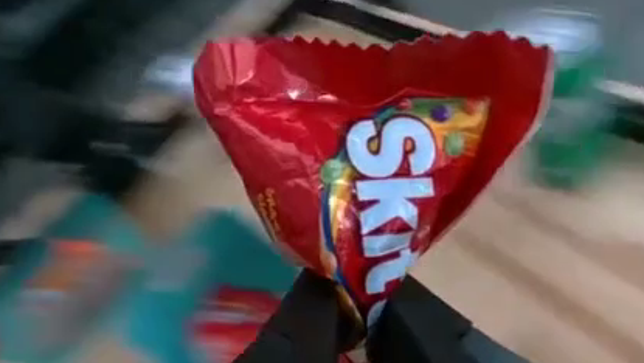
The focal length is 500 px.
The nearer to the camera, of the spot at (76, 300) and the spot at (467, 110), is the spot at (467, 110).
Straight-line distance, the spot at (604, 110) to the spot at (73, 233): 58.3 cm.
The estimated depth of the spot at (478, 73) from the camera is 9.8 cm.
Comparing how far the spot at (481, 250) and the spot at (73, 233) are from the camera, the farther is the spot at (73, 233).
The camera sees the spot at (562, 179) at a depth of 36.1 cm.
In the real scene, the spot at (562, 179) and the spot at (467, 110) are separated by 30.2 cm, point to point.
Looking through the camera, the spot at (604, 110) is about 34.0 cm away.
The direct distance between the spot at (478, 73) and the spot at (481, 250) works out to 30.0 cm.
